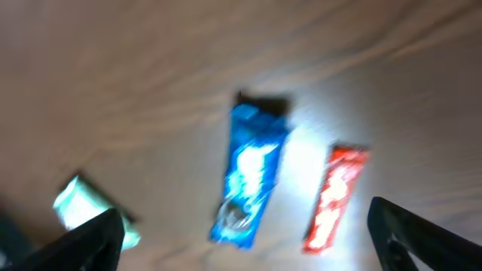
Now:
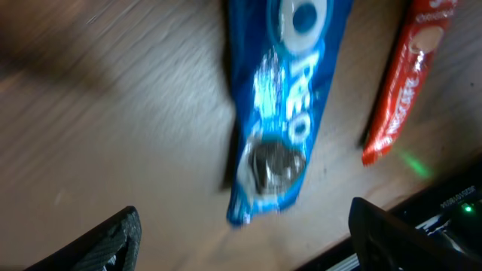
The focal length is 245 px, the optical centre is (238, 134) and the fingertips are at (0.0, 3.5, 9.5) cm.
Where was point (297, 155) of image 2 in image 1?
[245, 218]
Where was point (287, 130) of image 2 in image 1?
[243, 203]
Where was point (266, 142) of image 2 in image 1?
[231, 203]
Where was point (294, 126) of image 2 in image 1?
[246, 204]
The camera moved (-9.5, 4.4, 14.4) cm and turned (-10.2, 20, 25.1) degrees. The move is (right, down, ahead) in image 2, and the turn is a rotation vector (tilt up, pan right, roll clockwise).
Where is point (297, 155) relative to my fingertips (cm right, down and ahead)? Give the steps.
Match in image 1: (245, 218)
Lens distortion: small
Corrected for the turn = (245, 218) rotated by (10.2, -20, -25.1) degrees = (187, 182)
Disparity in x = 187 - 297 = -110 px
Pixels from centre = 187 - 238 = -51 px
Depth = (focal length × move right - pixels from centre × move ahead) / disparity = (245 × (-9.5) - (-51) × 14.4) / (-110) = (-2327.5 - (-734.4)) / (-110) = -1593.1 / (-110) = 14.5 cm
Right of the camera = (x - centre x) × depth / focal length = (297 - 238) × 14.5 / 245 = 3.5 cm
Down from the camera = (y - centre y) × depth / focal length = (155 - 134) × 14.5 / 245 = 1.2 cm
From the fingertips = (right, down, depth) - fingertips = (3.5, 1.2, 14.5) - (0.0, 3.5, 9.5) = (3.5, -2.3, 5.0) cm
Between the fingers? no
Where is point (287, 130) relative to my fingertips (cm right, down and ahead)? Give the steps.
Match in image 1: (243, 203)
Lens distortion: small
Corrected for the turn = (243, 203) rotated by (10.2, -20, -25.1) degrees = (179, 170)
Disparity in x = 179 - 287 = -108 px
Pixels from centre = 179 - 238 = -59 px
Depth = (focal length × move right - pixels from centre × move ahead) / disparity = (245 × (-9.5) - (-59) × 14.4) / (-108) = (-2327.5 - (-849.6)) / (-108) = -1477.9 / (-108) = 13.7 cm
Right of the camera = (x - centre x) × depth / focal length = (287 - 238) × 13.7 / 245 = 2.7 cm
Down from the camera = (y - centre y) × depth / focal length = (130 - 134) × 13.7 / 245 = -0.2 cm
From the fingertips = (right, down, depth) - fingertips = (2.7, -0.2, 13.7) - (0.0, 3.5, 9.5) = (2.7, -3.7, 4.2) cm
Between the fingers? no
